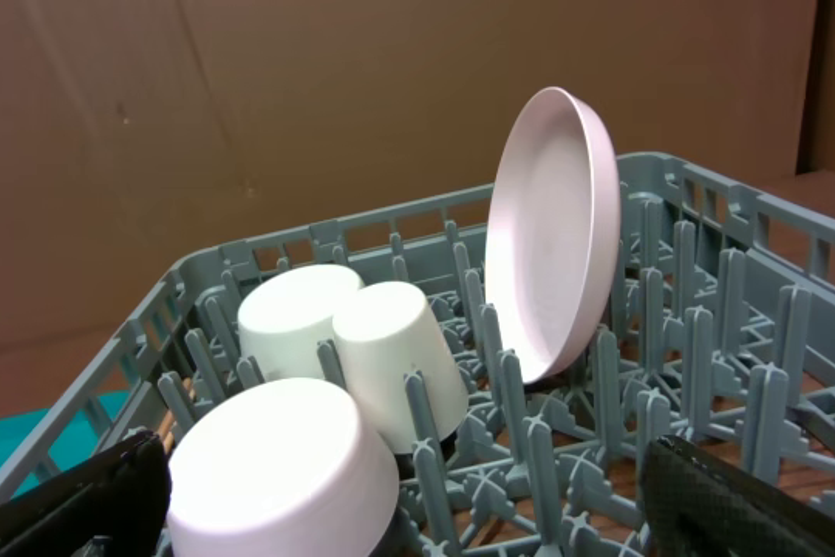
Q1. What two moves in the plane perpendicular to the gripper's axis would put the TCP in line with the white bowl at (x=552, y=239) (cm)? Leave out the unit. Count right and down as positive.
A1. [9.8, 4.6]

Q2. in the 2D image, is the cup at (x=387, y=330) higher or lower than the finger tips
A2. higher

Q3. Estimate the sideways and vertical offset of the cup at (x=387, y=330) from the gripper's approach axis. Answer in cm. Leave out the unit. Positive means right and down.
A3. [-1.1, 6.8]

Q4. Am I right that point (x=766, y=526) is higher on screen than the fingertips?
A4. no

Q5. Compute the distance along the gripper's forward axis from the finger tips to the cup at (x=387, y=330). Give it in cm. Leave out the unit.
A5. 16.2

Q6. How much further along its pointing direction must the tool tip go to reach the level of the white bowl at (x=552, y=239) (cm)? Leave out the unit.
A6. 24.7

